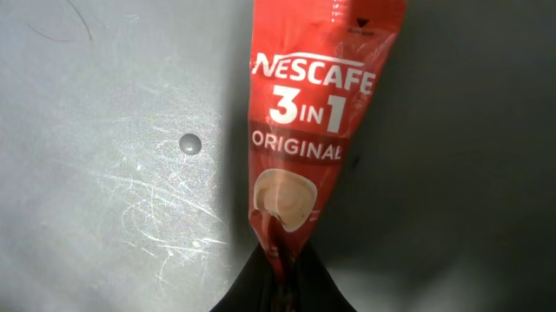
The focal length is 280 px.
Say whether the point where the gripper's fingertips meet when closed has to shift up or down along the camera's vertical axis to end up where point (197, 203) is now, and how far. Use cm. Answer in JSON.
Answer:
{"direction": "up", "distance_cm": 1.7}

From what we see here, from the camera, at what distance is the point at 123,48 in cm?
8.8

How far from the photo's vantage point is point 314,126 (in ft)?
0.225

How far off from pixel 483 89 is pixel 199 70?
90mm

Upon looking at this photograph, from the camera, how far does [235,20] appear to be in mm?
86

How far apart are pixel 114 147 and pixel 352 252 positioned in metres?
0.089

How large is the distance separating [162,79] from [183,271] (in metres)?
0.069

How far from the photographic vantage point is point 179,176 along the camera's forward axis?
3.78 inches

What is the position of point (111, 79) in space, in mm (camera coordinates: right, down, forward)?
(-54, -25, 90)

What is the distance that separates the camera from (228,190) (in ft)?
0.317

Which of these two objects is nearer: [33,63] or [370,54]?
[370,54]

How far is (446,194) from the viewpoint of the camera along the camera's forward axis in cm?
9.5

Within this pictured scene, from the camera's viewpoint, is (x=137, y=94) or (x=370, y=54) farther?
(x=137, y=94)

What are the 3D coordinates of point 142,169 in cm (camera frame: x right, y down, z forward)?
(-4.7, 0.4, 9.6)

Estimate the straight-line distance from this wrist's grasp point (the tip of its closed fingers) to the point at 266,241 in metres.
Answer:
0.025

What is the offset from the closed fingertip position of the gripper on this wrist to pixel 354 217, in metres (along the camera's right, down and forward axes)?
(0.026, -0.013, 0.001)

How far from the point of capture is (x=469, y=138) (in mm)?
91

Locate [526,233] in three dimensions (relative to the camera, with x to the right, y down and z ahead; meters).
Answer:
(0.086, 0.027, 0.097)

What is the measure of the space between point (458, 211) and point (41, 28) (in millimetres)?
148

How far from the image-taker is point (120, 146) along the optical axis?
9.4cm

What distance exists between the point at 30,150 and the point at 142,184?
0.130 feet

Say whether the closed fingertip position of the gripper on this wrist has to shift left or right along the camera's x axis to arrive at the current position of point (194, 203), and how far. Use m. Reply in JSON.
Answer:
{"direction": "left", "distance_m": 0.029}

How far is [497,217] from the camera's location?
96 mm
